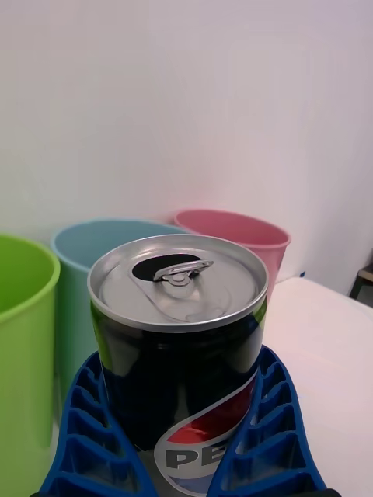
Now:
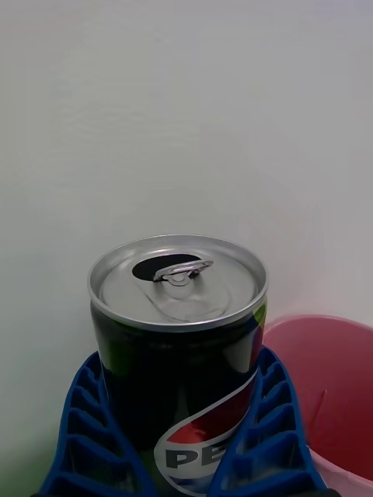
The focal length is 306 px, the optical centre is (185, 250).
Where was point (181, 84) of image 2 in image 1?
[144, 25]
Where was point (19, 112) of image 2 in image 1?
[70, 12]
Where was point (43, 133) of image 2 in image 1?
[79, 26]
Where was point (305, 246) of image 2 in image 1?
[209, 155]
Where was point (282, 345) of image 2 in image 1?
[195, 226]
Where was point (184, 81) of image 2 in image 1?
[146, 24]
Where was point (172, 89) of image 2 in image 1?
[140, 27]
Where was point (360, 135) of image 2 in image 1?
[239, 91]
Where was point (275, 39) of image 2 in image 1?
[191, 19]
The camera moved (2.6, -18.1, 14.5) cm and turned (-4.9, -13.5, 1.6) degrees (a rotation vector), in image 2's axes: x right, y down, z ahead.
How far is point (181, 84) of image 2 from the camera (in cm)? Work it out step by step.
In image 1: (144, 25)
Lens distortion: small
Corrected for the turn = (144, 25) rotated by (4.9, 13.5, -1.6) degrees = (209, -16)
Shift in y = -16 − 84 = -100 px
Pixels from centre = -16 − 250 = -266 px
Depth = (focal length × move down − pixels from centre × move ahead) ÷ shift = (306 × (-18.1) − (-266) × 14.5) ÷ (-100) = (-5538.6 − (-3857)) ÷ (-100) = -1681.6 ÷ (-100) = 16.8 cm
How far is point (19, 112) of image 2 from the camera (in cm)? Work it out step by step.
In image 1: (70, 12)
Lens distortion: small
Corrected for the turn = (70, 12) rotated by (4.9, 13.5, -1.6) degrees = (135, -14)
Shift in y = -14 − 112 = -126 px
Pixels from centre = -14 − 250 = -264 px
Depth = (focal length × move down − pixels from centre × move ahead) ÷ shift = (306 × (-18.1) − (-264) × 14.5) ÷ (-126) = (-5538.6 − (-3828)) ÷ (-126) = -1710.6 ÷ (-126) = 13.6 cm
